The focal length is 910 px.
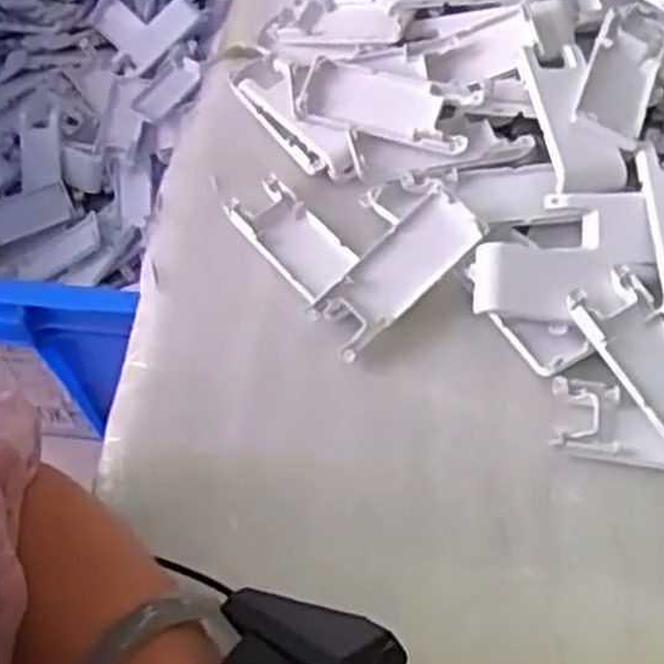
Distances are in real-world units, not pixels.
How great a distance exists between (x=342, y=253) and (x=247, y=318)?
2.60 inches

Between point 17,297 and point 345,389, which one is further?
point 17,297

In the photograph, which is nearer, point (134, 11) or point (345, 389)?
point (345, 389)

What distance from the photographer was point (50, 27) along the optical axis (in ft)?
2.94

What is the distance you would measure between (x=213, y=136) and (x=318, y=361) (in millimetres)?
180

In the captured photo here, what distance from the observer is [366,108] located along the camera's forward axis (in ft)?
1.78

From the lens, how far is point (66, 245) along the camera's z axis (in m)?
0.81

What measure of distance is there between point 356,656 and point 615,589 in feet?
0.54

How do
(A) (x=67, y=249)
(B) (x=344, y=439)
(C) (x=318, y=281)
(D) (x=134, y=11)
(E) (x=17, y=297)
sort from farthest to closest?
(D) (x=134, y=11) → (A) (x=67, y=249) → (E) (x=17, y=297) → (C) (x=318, y=281) → (B) (x=344, y=439)

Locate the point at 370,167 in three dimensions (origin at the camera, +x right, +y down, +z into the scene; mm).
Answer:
(22, -97, 531)

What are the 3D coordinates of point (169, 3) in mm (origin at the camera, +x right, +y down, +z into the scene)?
(-164, -333, 899)

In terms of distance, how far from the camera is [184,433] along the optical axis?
474mm

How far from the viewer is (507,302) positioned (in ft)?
1.57

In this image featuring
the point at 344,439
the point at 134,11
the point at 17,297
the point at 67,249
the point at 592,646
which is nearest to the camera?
the point at 592,646

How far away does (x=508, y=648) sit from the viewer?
40.9 cm

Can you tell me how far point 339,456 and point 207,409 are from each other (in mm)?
76

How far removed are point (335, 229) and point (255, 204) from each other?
4.9 cm

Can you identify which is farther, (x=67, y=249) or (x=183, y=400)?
(x=67, y=249)

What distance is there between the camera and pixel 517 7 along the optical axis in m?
0.55

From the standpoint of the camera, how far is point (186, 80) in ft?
2.82

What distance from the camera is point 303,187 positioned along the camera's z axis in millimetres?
553

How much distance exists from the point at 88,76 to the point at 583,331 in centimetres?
60.9

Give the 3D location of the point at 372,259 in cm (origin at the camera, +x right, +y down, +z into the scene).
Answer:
(2.2, -4.0, 50.0)
